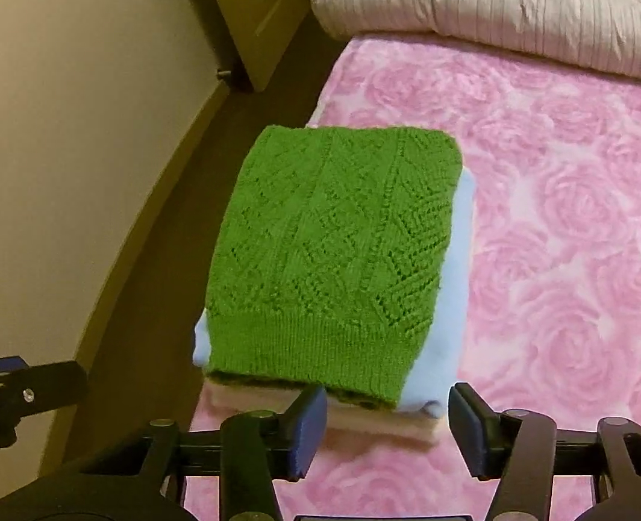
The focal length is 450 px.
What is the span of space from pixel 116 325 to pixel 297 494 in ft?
3.60

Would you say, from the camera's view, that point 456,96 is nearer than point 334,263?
No

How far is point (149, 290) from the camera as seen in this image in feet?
4.33

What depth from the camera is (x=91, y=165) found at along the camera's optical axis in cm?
119.2

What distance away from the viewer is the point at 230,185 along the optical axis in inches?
58.17

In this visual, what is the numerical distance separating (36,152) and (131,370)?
2.146 ft

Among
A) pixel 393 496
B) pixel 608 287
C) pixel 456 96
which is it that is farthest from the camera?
pixel 456 96

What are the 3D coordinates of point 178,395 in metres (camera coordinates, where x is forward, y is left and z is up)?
(1.106, 0.382, -0.345)

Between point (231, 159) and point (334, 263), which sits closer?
point (334, 263)

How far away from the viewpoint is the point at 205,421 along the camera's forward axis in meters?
0.43

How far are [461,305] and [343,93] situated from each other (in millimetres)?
458

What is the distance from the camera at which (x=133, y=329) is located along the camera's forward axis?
4.122 ft

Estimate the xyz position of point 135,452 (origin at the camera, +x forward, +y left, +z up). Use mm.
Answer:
(81, 39, -38)

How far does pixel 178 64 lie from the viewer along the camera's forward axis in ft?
4.89

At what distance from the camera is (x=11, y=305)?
3.138ft

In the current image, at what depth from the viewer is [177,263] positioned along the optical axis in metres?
1.35

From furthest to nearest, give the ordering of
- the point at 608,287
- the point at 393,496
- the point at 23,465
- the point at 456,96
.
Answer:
the point at 23,465 → the point at 456,96 → the point at 608,287 → the point at 393,496

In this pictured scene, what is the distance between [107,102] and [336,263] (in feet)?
3.92

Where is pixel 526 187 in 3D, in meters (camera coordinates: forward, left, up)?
(0.519, -0.255, 0.095)

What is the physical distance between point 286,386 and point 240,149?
1356 mm

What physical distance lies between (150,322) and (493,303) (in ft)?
3.52

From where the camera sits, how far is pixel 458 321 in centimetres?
35.6
